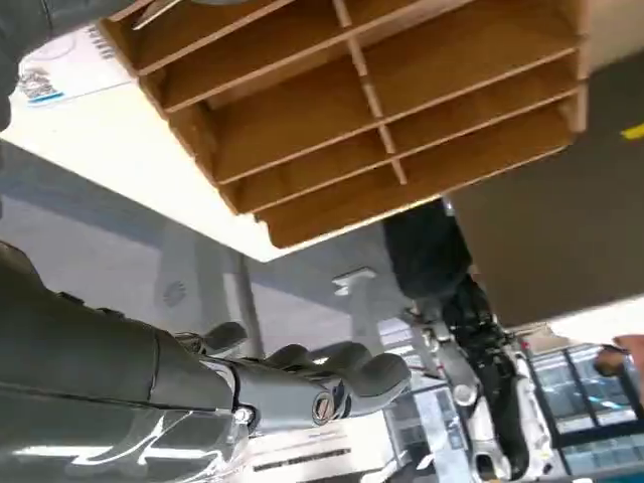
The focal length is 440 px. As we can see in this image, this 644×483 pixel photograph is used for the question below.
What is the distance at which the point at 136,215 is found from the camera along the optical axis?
2.055 m

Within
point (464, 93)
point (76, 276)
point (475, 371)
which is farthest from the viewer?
point (76, 276)

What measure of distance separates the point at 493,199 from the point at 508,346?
178.4 centimetres

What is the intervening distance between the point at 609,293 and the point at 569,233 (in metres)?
0.053

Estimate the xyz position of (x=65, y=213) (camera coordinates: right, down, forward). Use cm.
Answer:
(-114.0, -12.4, 186.5)

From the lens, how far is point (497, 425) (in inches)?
68.30

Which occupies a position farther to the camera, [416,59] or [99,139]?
[99,139]

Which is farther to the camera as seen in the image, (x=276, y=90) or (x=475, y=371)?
(x=475, y=371)

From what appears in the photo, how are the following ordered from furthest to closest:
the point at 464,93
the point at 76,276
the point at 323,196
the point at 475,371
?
the point at 76,276
the point at 475,371
the point at 323,196
the point at 464,93

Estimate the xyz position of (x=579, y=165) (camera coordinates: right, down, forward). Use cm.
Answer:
(20.6, -6.1, 36.1)

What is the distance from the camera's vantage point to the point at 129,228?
7.002 ft

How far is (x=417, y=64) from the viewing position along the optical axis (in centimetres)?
24.5

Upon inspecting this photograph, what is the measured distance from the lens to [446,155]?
0.918ft

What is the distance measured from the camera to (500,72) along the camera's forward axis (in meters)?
0.228

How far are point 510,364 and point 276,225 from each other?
6.148 ft

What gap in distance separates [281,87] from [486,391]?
5.947ft

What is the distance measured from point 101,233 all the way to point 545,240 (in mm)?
2165

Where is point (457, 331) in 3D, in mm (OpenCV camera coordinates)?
(598, 400, 1966)

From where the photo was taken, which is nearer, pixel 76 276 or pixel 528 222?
pixel 528 222

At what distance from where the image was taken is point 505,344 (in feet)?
6.345

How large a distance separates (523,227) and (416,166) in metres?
0.119

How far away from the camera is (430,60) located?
243 mm

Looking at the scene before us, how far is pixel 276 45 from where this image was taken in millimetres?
215
